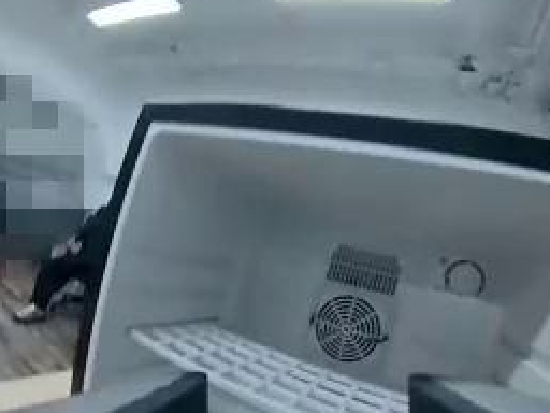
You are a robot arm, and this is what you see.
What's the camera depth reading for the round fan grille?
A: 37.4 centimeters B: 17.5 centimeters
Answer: A
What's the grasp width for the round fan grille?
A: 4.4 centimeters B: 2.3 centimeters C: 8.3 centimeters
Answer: C
